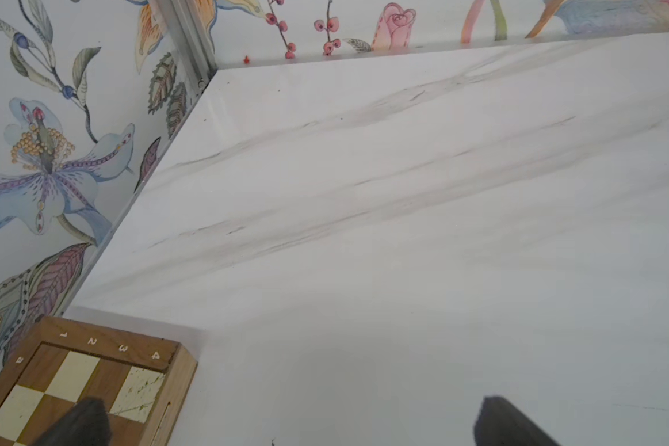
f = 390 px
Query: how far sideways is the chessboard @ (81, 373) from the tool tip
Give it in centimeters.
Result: About 13.7cm to the left, I think.
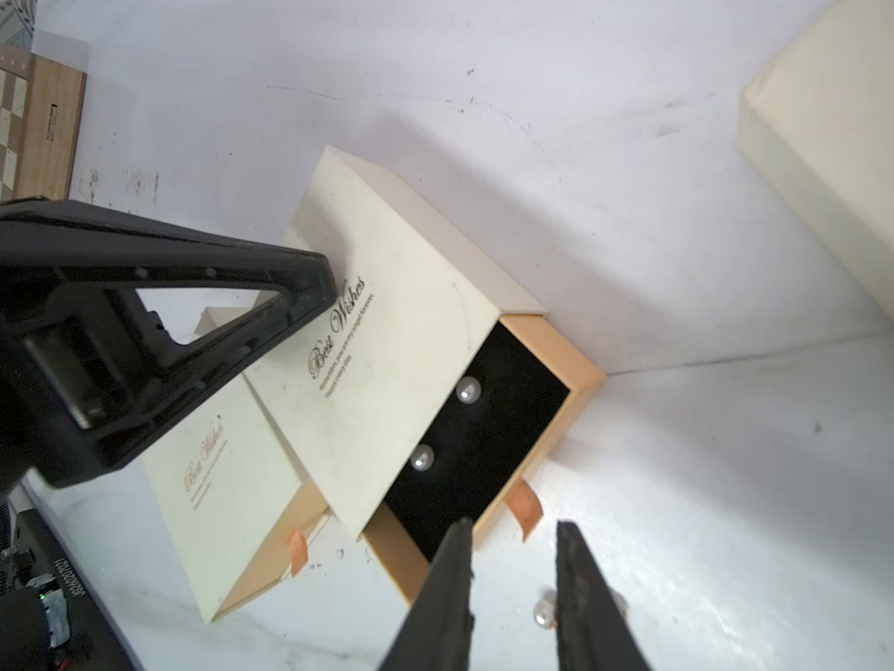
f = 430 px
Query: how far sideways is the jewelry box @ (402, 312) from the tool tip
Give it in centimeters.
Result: About 3.5cm to the left, I think.
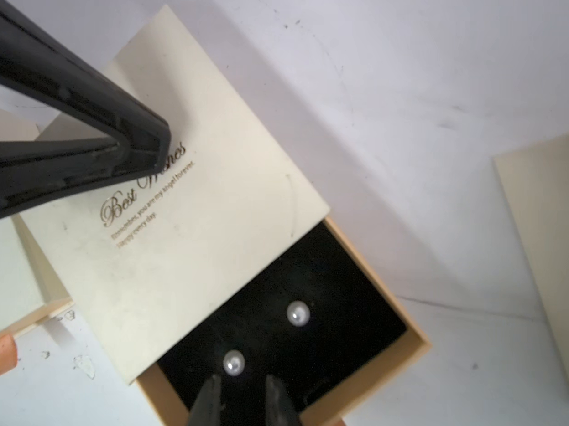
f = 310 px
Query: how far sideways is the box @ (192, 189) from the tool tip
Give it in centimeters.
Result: About 1.8cm to the left, I think.
